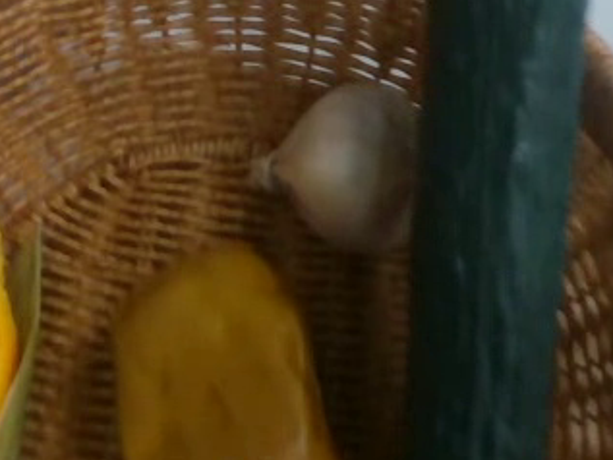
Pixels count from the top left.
viewer distance to point (x=418, y=314): 0.281 meters
depth reading for the yellow-orange fruit at (x=221, y=399): 0.296 meters
true distance point (x=418, y=314) to the small pale onion at (x=345, y=167): 0.063 meters
measured depth of the small pale onion at (x=345, y=167): 0.328 meters
the long dark green cucumber at (x=492, y=225) depth (from camera): 0.270 meters
point (x=22, y=453) depth value: 0.333 meters
measured depth of point (x=24, y=350): 0.320 meters
